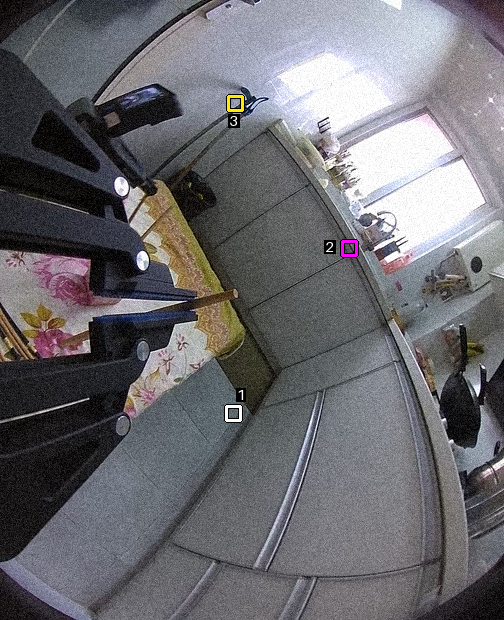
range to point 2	106.7 cm
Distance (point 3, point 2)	85.8 cm
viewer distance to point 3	74.0 cm
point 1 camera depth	100.8 cm
